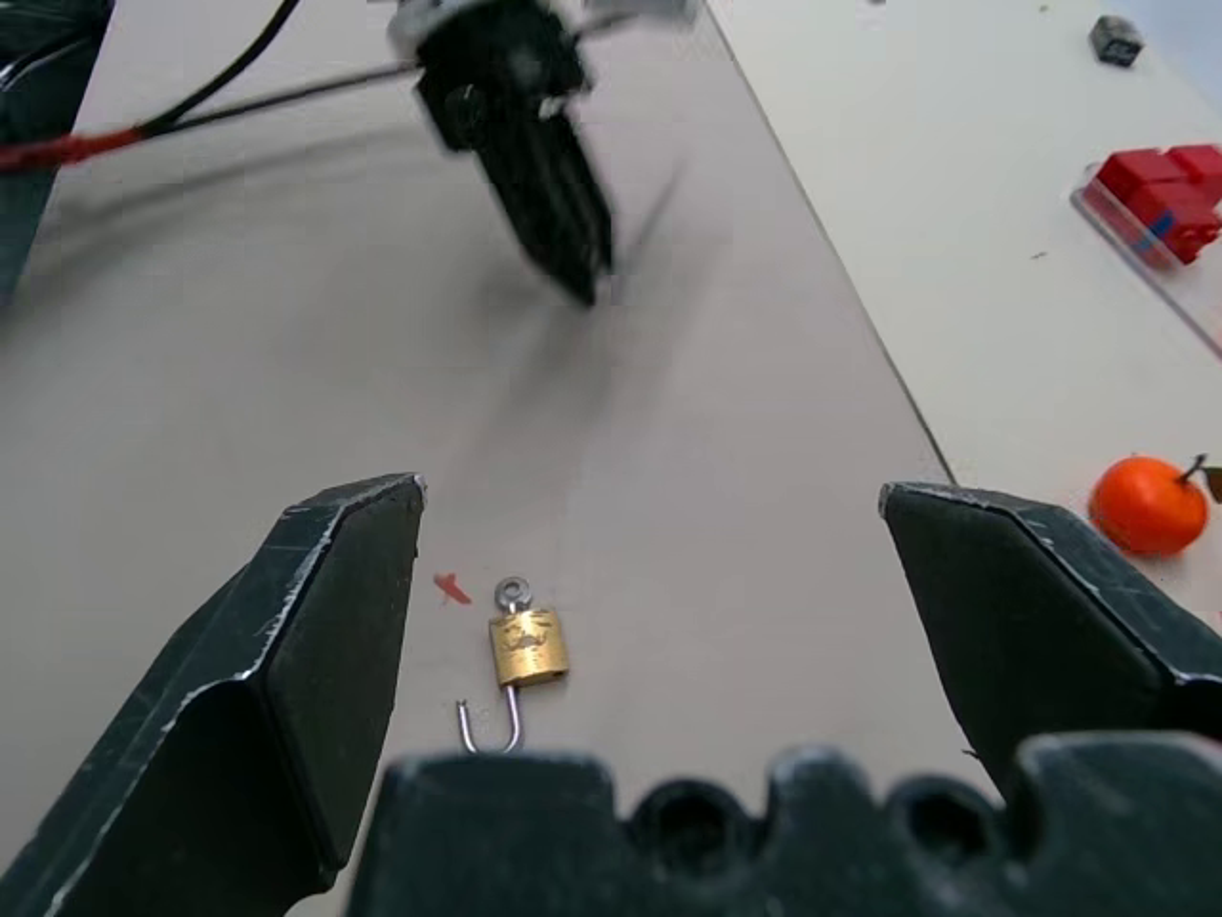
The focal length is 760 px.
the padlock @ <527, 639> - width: 2.3 cm
